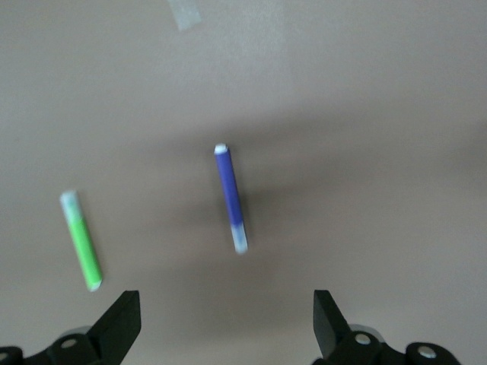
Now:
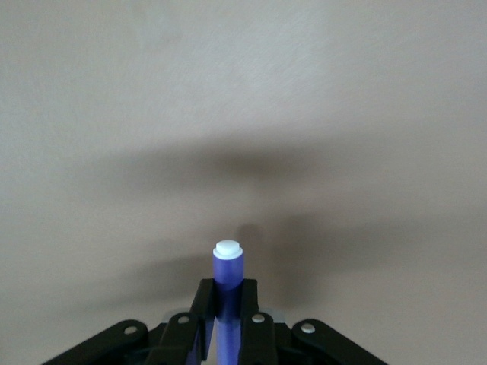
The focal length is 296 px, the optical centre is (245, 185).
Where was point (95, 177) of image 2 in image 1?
[156, 105]
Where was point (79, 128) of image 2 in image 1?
[146, 76]
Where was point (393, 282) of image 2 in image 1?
[330, 163]
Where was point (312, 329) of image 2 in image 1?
on the gripper
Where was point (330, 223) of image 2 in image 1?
[291, 128]
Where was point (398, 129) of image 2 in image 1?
[327, 69]
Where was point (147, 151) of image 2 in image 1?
[185, 88]
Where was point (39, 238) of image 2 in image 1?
[125, 143]
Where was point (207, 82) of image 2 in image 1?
[217, 46]
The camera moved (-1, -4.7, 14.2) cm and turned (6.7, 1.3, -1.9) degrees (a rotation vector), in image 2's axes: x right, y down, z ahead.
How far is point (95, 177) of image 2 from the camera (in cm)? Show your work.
Same point in image 1: (156, 105)
Lens distortion: small
Without the rotation = (156, 105) rotated by (-6.7, -1.3, 1.9) degrees = (153, 138)
Disparity in x = 153 - 95 = 58 px
Pixels from centre = 153 - 245 = -92 px
Depth = (focal length * move right - pixels from centre * move ahead) / disparity = (296 * (-1) - (-92) * 14.2) / 58 = (-296 - (-1306.4)) / 58 = 1010.4 / 58 = 17.4 cm
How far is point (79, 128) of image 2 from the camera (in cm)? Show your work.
Same point in image 1: (146, 76)
Lens distortion: small
Without the rotation = (146, 76) rotated by (-6.7, -1.3, 1.9) degrees = (145, 110)
Disparity in x = 145 - 79 = 66 px
Pixels from centre = 145 - 245 = -100 px
Depth = (focal length * move right - pixels from centre * move ahead) / disparity = (296 * (-1) - (-100) * 14.2) / 66 = (-296 - (-1420)) / 66 = 1124 / 66 = 17.0 cm
